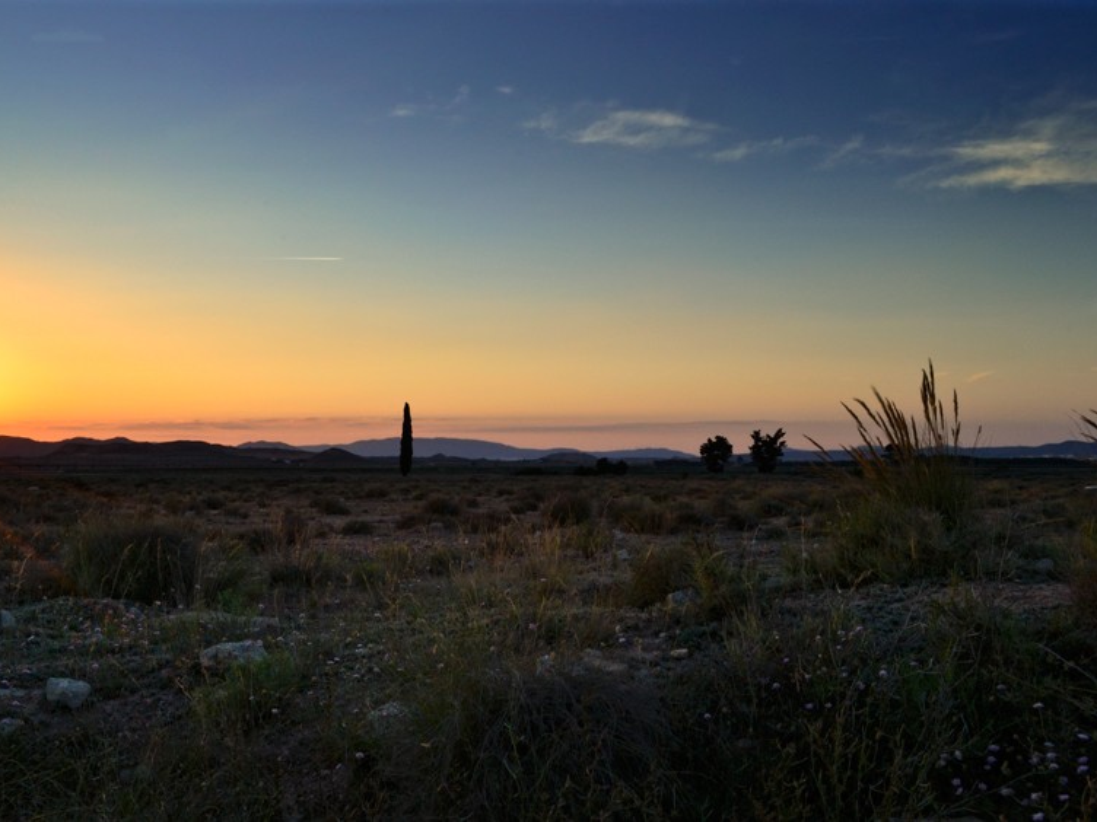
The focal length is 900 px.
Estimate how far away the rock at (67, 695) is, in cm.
543.8
